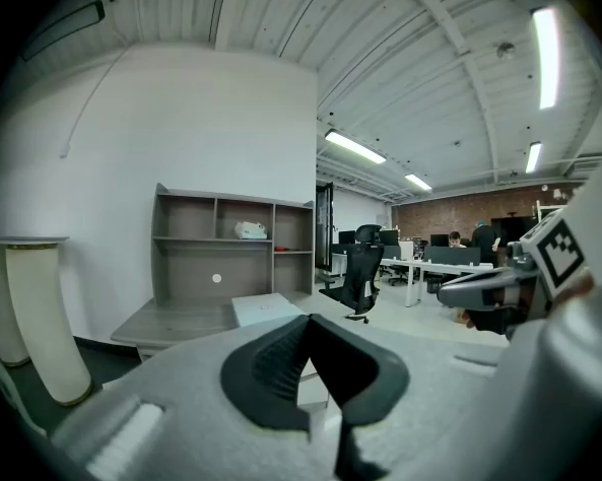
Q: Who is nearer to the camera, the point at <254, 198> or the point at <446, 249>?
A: The point at <254, 198>.
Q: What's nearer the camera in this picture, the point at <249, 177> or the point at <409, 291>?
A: The point at <249, 177>.
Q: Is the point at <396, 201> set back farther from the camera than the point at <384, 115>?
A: Yes.
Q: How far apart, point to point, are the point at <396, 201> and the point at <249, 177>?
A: About 5.65 m.
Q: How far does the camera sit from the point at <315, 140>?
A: About 1.10 m.
